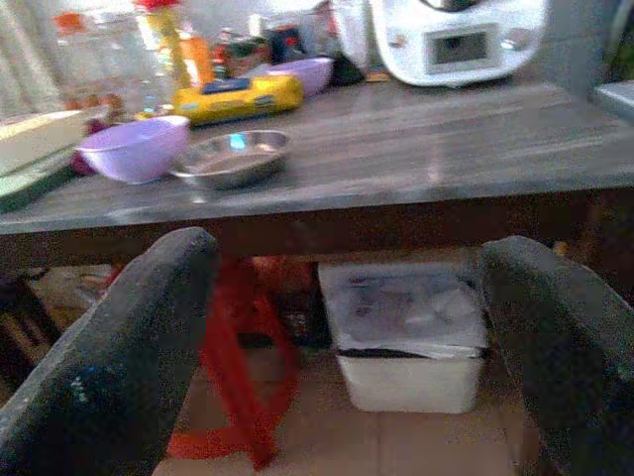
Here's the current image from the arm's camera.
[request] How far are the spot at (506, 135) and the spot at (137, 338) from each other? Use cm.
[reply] It's about 49.8cm.
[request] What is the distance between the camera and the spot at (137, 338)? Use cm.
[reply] Its depth is about 6.2cm.
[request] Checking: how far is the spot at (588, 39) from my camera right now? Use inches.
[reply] That's 34.8in.
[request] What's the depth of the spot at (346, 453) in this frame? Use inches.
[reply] 35.1in.
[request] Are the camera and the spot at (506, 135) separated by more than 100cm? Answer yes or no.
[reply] No
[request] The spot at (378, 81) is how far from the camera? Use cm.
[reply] 85.2cm, roughly.
